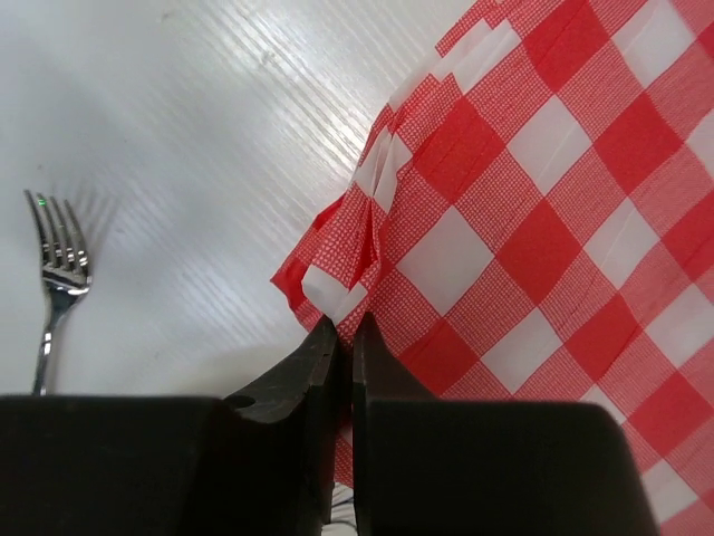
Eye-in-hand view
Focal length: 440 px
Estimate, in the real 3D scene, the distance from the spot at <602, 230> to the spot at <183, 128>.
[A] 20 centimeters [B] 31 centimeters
A

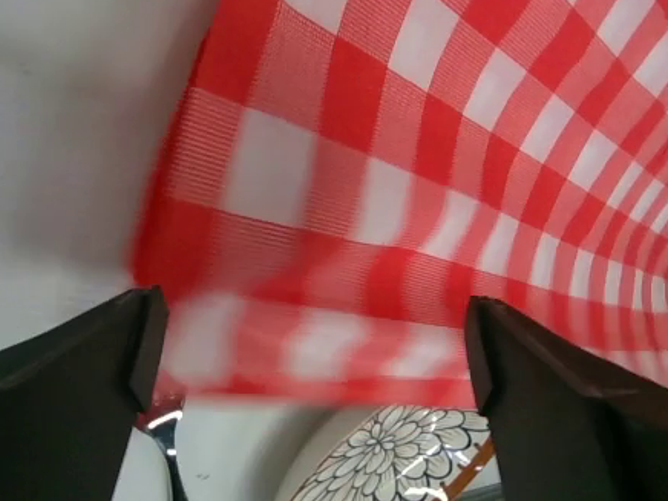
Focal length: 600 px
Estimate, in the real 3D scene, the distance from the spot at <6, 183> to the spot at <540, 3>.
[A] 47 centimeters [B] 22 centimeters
B

